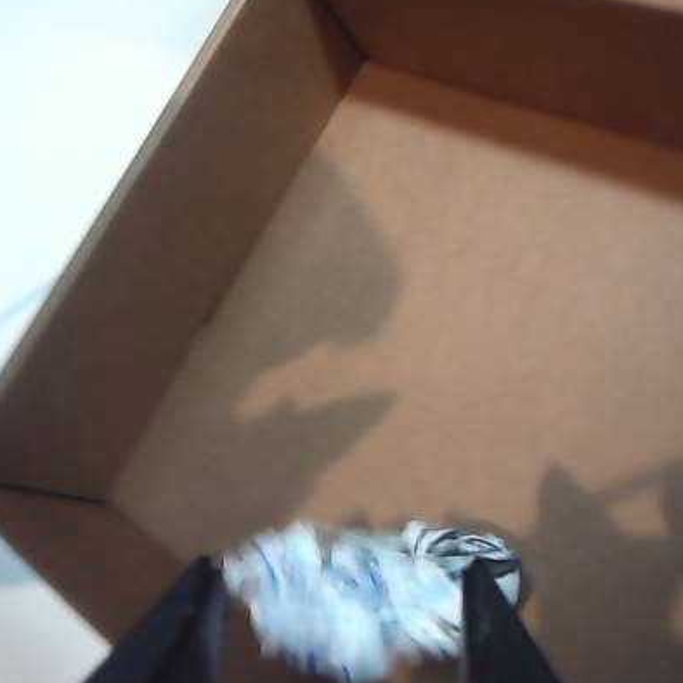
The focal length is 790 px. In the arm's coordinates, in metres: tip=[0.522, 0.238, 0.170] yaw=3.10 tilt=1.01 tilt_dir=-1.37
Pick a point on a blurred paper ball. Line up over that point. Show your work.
Blurred paper ball: at (351, 600)
Going straight down, the gripper lands at: (565, 616)
Gap right in the picture ~ -0.049 m
Gap up in the picture ~ 0.002 m
Picture right, in the arm's axes = (cos(yaw), sin(yaw)) = (cos(3.10), sin(3.10)) = (-0.999, 0.042)
Picture up, in the arm's axes = (-sin(yaw), cos(yaw)) = (-0.042, -0.999)
Move = gap right * picture right + gap up * picture up = -0.049 * (-0.999, 0.042) + 0.002 * (-0.042, -0.999) = (0.049, -0.004) m
Goal = tip + move = (0.522, 0.238) + (0.049, -0.004) = (0.571, 0.234) m
Length of the move = sqrt(0.049**2 + (-0.004)**2) = 0.049 m
Lined up already (within 0.02 m)? 0.049 >= 0.02, so no
